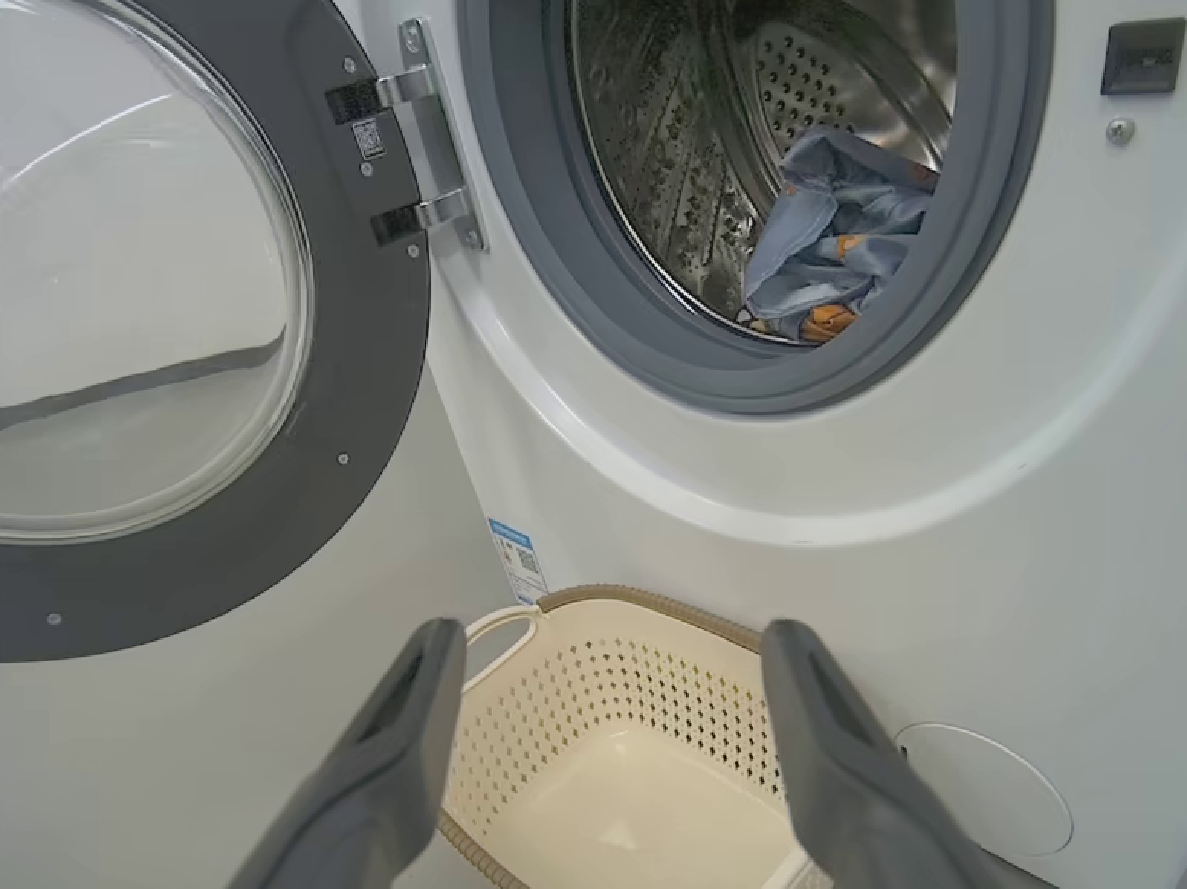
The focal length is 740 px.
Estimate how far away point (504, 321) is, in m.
0.532
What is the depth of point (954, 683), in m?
0.392
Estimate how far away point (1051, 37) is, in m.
0.235
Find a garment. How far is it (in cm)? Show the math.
Pixel: (851, 210)
Opposite edges: (795, 339), (870, 143)
Size in the image = √((870 − 795)² + (339 − 143)²) = 210 px
Actual size ≈ 11.0 cm
Depth = focal length × actual size / size in the image = 740 × 11.0 / 210 = 38.8 cm
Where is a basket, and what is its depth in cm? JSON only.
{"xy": [613, 808], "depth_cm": 56.4}
